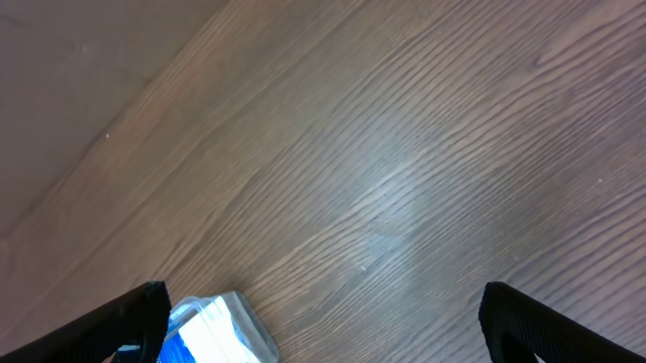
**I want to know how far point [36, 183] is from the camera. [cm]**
57.8 centimeters.

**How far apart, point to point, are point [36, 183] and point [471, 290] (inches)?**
28.3 inches.

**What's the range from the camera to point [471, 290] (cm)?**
36.6 centimeters.

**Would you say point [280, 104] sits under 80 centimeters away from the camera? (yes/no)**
Yes.

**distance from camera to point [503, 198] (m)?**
0.363 meters.

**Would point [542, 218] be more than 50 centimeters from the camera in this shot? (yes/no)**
No.

